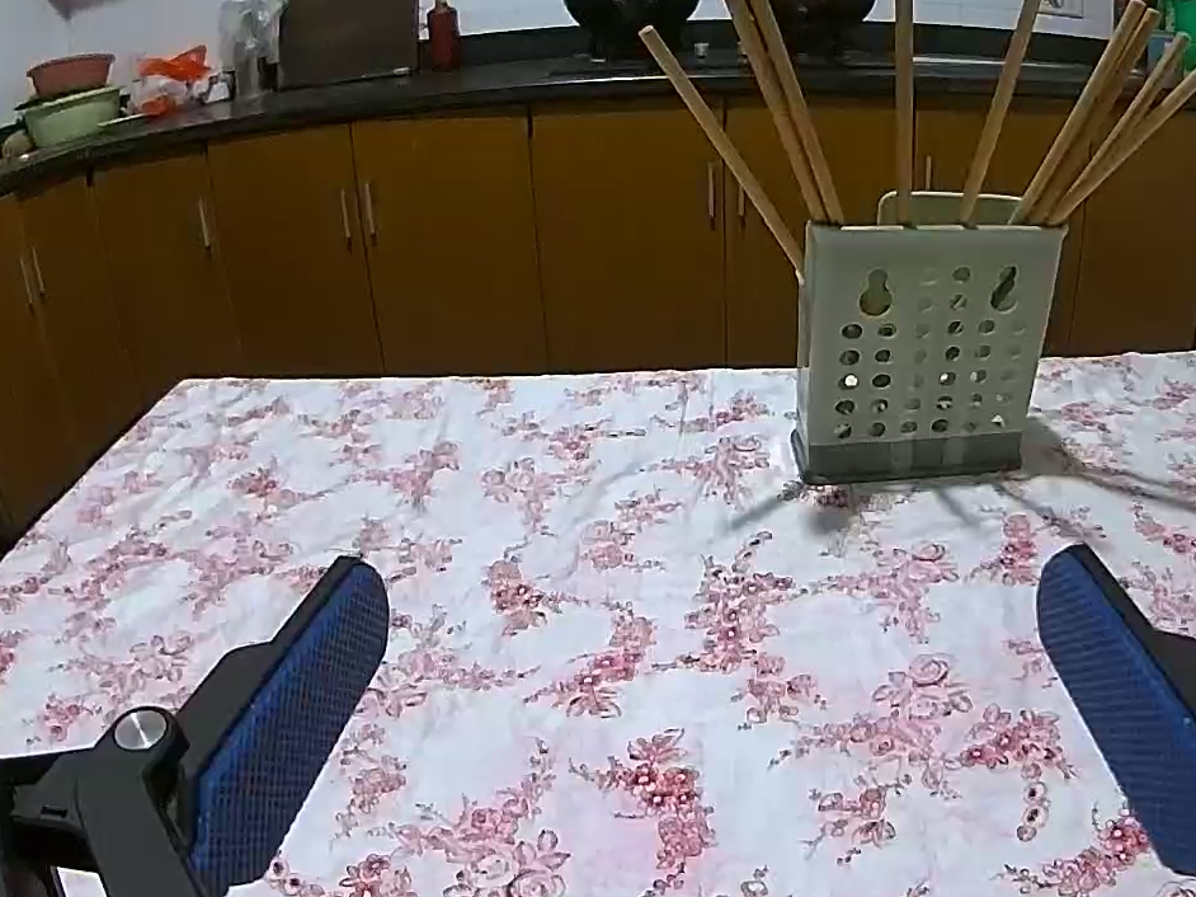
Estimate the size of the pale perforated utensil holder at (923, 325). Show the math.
True size ≈ 15.6 cm
Opposite edges: (922, 475), (935, 193)
Size in pixels = √((935 - 922)² + (475 - 193)²) = 282 px
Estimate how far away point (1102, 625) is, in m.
0.093
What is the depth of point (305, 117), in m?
1.433
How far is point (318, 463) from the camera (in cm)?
42.8
